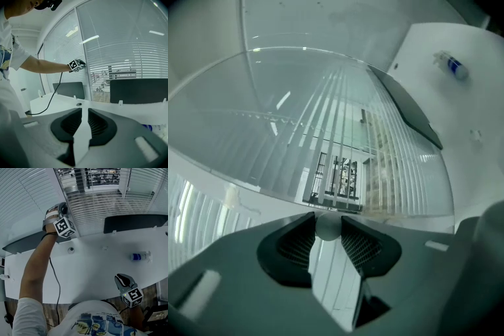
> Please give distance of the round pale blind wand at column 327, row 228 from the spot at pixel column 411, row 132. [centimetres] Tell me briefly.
Close to 33.1 cm.
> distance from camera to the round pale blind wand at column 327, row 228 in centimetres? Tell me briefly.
The depth is 10.2 cm.
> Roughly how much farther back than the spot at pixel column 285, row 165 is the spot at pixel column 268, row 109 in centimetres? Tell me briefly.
About 3.9 cm.
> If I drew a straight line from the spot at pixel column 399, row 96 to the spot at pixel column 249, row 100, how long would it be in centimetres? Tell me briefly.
Estimated: 53.6 cm.
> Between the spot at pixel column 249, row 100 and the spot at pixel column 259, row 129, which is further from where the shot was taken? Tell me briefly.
Probably the spot at pixel column 249, row 100.
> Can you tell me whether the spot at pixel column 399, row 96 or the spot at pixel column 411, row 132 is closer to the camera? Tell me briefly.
The spot at pixel column 411, row 132 is the nearer one.
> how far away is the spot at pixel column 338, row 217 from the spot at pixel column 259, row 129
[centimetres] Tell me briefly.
Approximately 20.8 cm.
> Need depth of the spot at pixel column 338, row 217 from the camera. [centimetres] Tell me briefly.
Maybe 10.5 cm.
